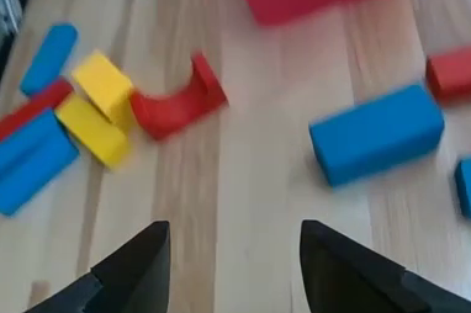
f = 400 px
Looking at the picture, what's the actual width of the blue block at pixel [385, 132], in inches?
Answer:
1.4 inches or so.
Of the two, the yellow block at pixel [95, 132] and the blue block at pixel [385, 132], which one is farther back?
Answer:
The yellow block is the more distant one.
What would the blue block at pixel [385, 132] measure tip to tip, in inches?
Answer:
Around 2.5 inches long.
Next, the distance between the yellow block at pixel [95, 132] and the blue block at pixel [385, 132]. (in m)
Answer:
Somewhere around 0.194 metres.
